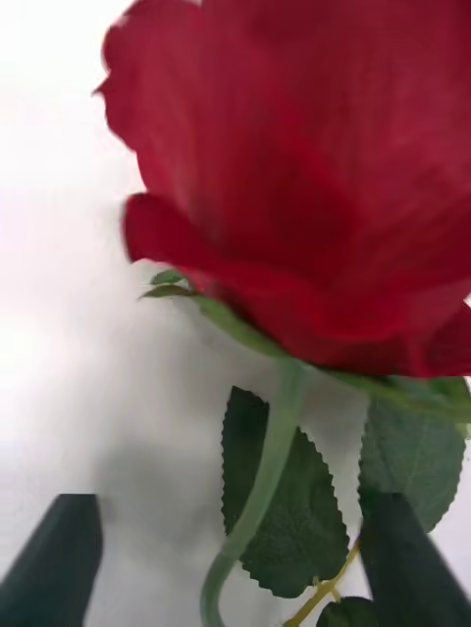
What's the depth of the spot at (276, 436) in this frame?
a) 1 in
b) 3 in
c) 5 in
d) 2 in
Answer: c)
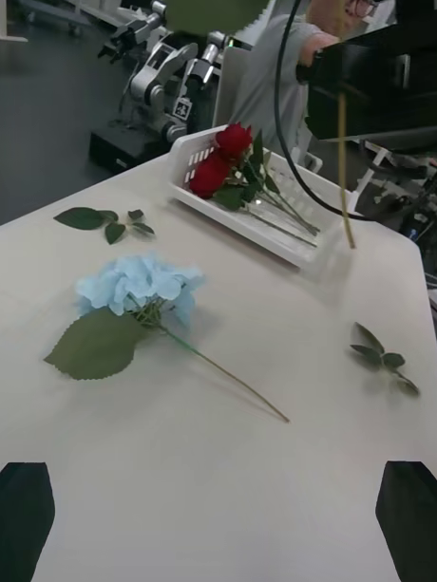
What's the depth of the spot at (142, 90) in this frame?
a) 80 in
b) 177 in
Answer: a)
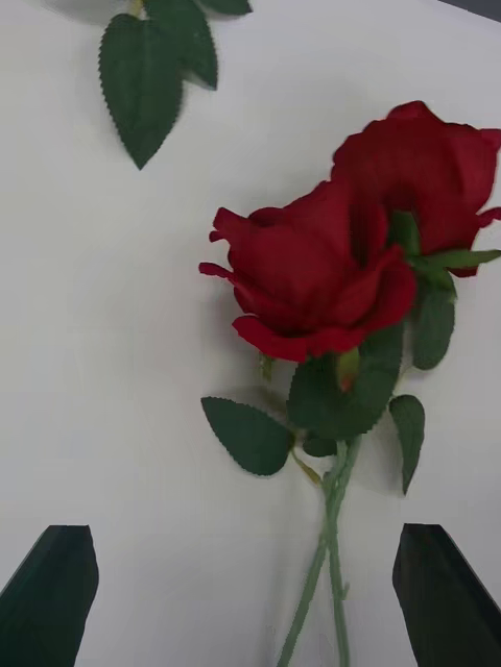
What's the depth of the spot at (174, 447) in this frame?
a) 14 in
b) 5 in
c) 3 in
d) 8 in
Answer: d)
